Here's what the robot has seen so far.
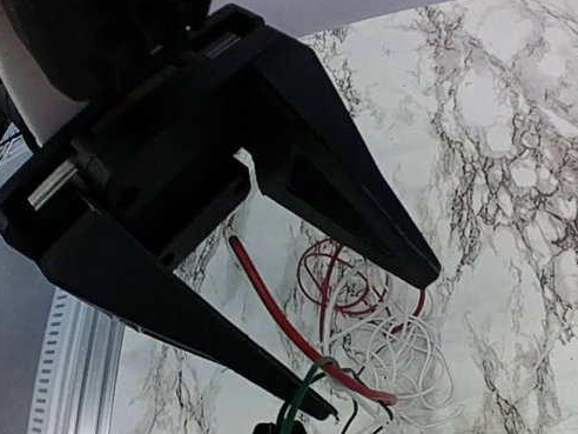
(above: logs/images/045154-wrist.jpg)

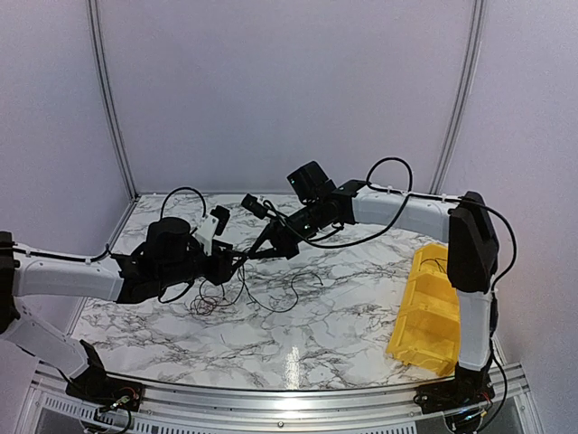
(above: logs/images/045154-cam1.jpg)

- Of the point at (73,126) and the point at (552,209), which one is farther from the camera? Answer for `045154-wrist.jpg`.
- The point at (552,209)
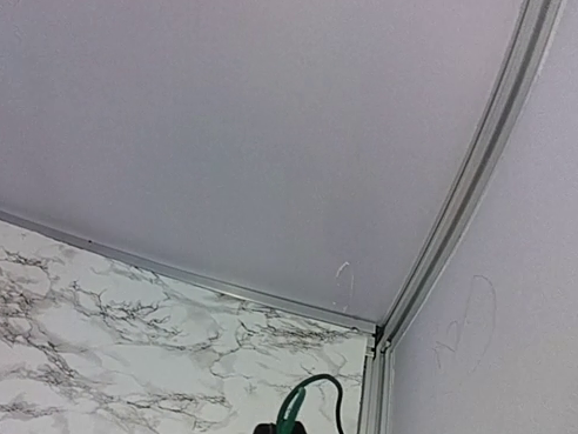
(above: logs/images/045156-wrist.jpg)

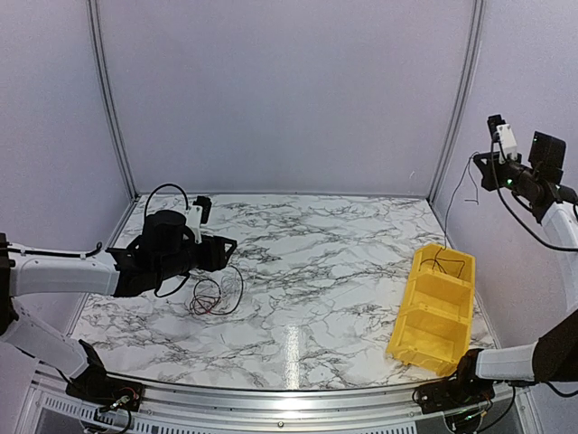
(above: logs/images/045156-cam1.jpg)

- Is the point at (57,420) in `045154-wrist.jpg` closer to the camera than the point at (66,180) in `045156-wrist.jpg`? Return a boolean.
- True
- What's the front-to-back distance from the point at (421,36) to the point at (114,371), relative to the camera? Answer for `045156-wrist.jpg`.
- 8 centimetres
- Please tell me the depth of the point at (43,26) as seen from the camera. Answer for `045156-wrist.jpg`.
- 45 centimetres
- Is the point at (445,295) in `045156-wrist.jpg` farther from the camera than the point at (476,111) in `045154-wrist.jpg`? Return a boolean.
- True
